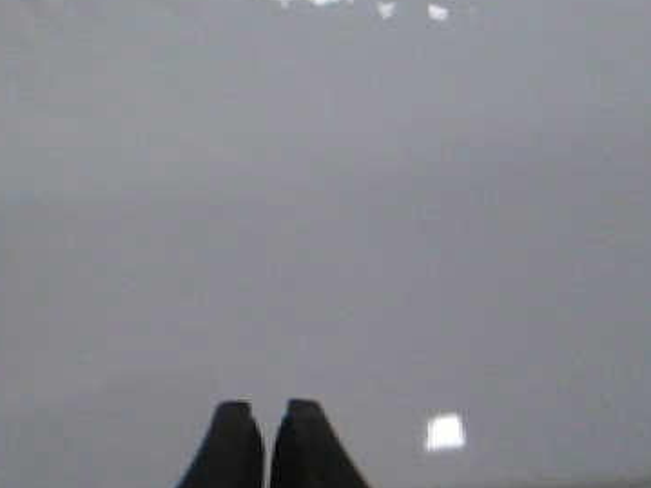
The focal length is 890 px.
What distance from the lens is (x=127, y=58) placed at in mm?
175

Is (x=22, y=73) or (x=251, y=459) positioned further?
(x=22, y=73)

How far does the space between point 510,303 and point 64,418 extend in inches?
3.42

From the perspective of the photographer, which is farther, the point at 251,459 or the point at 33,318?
the point at 33,318

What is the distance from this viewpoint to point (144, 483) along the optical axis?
6.29 inches

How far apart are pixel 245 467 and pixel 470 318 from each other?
0.081 metres

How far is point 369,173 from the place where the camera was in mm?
176

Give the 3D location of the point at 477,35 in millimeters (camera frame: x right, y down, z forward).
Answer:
(31, -43, 185)

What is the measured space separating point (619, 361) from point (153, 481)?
0.090 m

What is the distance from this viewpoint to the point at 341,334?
17.1 cm

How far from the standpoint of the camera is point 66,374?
164 millimetres

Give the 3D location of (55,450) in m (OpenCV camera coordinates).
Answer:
(-0.049, 0.037, 0.161)

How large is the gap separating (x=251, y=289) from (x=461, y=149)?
0.051m

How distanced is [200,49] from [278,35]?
0.016 m

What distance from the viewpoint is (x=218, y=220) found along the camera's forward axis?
0.171 metres

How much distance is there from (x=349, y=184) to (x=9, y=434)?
0.079m

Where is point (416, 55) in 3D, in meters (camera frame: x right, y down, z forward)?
(0.019, -0.039, 0.183)

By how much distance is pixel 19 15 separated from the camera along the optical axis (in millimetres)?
174

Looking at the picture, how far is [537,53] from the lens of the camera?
7.31 inches

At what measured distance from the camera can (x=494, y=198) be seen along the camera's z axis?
178 mm
